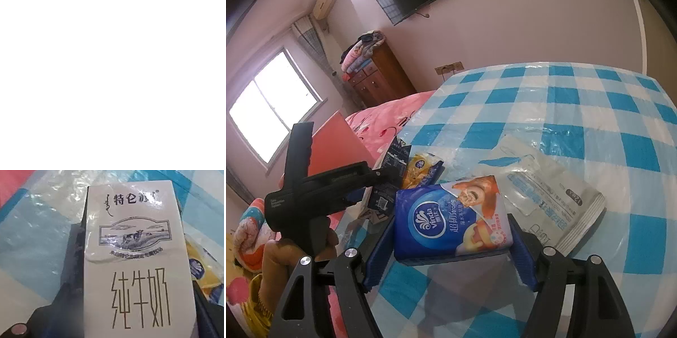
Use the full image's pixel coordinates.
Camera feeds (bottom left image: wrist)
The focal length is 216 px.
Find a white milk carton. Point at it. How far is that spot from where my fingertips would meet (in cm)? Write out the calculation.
Where the fingertips would meet: pixel (129, 287), depth ≈ 13.1 cm
White milk carton: pixel (137, 290), depth ≈ 10.2 cm
Ahead = object depth − fingertip depth = 10.2 − 13.1 = -2.9 cm
Right of the fingertips ≈ 0.4 cm
Down from the fingertips ≈ -0.6 cm
Straight-line distance = √(ahead² + right² + down²) = √((-2.9)² + 0.4² + (-0.6)²) = 3.0 cm
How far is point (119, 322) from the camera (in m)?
0.095
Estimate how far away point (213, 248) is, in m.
0.187
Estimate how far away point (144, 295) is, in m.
0.101
